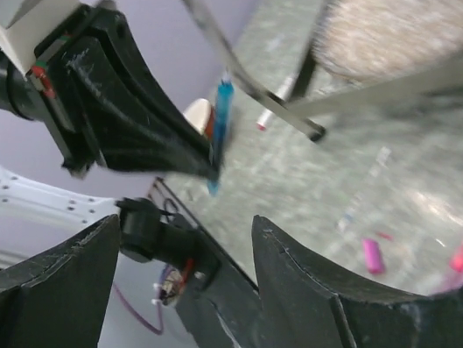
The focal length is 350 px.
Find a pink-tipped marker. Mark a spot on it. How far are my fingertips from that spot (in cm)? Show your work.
Where the fingertips would meet: pixel (184, 224), depth ≈ 14.9 cm
Pink-tipped marker: pixel (374, 258), depth ≈ 31.5 cm
Forward = object depth − fingertip depth = 31.5 − 14.9 = 16.6 cm
Right of the fingertips ≈ 16.9 cm
Down from the fingertips ≈ 5.2 cm
Distance = √(forward² + right² + down²) = √(16.6² + 16.9² + 5.2²) = 24.3 cm
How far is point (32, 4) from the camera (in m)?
0.164
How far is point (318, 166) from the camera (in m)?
0.428
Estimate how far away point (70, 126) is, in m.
0.202
